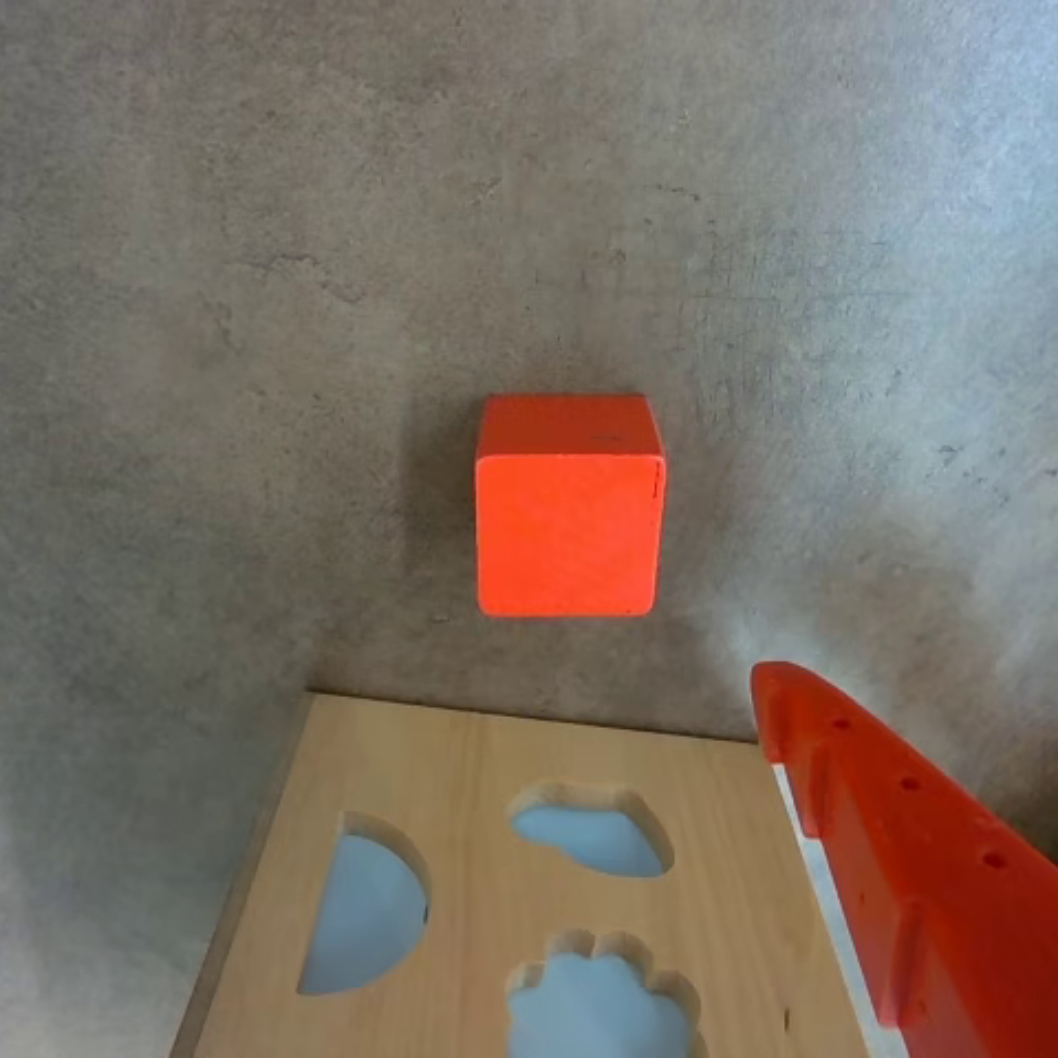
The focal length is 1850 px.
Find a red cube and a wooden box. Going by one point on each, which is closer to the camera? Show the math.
Red cube: at (571, 505), depth ≈ 25.4 cm
Wooden box: at (466, 774), depth ≈ 31.6 cm
Comparison: 25.4 < 31.6
Answer: red cube
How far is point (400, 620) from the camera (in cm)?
31.3
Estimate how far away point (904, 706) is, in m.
0.40
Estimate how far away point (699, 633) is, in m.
0.35
